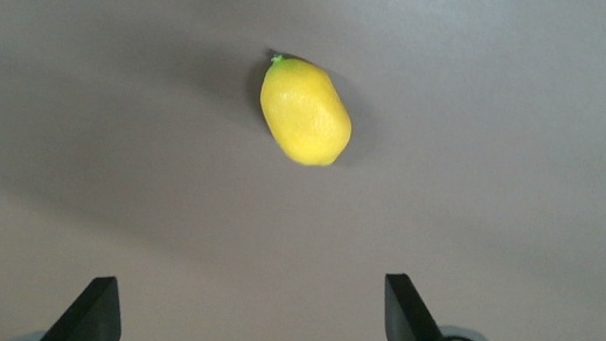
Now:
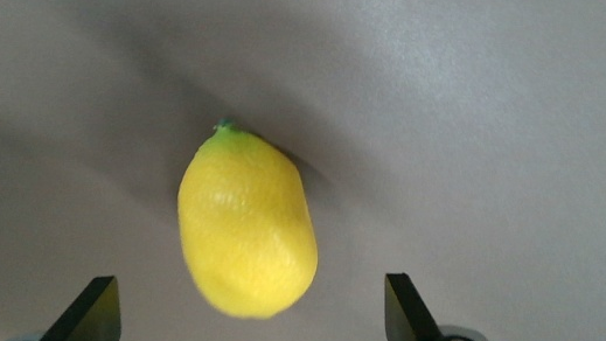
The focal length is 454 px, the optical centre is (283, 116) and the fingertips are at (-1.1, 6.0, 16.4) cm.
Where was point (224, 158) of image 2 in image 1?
[283, 73]
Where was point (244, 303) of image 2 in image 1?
[312, 151]
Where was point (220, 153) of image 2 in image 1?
[280, 71]
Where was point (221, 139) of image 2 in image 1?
[278, 64]
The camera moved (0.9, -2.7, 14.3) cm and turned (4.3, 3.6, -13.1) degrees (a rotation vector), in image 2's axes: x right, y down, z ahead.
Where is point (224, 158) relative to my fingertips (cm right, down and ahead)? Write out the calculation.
Match in image 1: (283, 73)
Lens distortion: small
With the camera's turn undone = (283, 73) rotated by (-4.3, -3.6, 13.1) degrees = (261, 105)
Parallax in y = 105 - 158 = -53 px
Pixels from centre = 105 - 116 = -11 px
Depth = (focal length * move down - pixels from centre * move ahead) / parallax = (454 * (-2.7) - (-11) * 14.3) / (-53) = (-1225.8 - (-157.3)) / (-53) = -1068.5 / (-53) = 20.2 cm
Right of the camera = (x - centre x) * depth / focal length = (224 - 283) * 20.2 / 454 = -2.6 cm
Down from the camera = (y - centre y) * depth / focal length = (158 - 116) * 20.2 / 454 = 1.9 cm
From the fingertips = (right, down, depth) - fingertips = (-2.6, 1.9, 20.2) - (-1.1, 6.0, 16.4) = (-1.5, -4.1, 3.8) cm
Between the fingers? no
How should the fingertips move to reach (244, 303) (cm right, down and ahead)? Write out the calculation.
Match in image 1: (312, 151)
Lens distortion: small
With the camera's turn undone = (312, 151) rotated by (-4.3, -3.6, 13.1) degrees = (271, 188)
Parallax in y = 188 - 303 = -115 px
Pixels from centre = 188 - 116 = 72 px
Depth = (focal length * move down - pixels from centre * move ahead) / parallax = (454 * (-2.7) - 72 * 14.3) / (-115) = (-1225.8 - 1029.6) / (-115) = -2255.4 / (-115) = 19.6 cm
Right of the camera = (x - centre x) * depth / focal length = (244 - 283) * 19.6 / 454 = -1.7 cm
Down from the camera = (y - centre y) * depth / focal length = (303 - 116) * 19.6 / 454 = 8.1 cm
From the fingertips = (right, down, depth) - fingertips = (-1.7, 8.1, 19.6) - (-1.1, 6.0, 16.4) = (-0.6, 2.1, 3.2) cm
Between the fingers? no
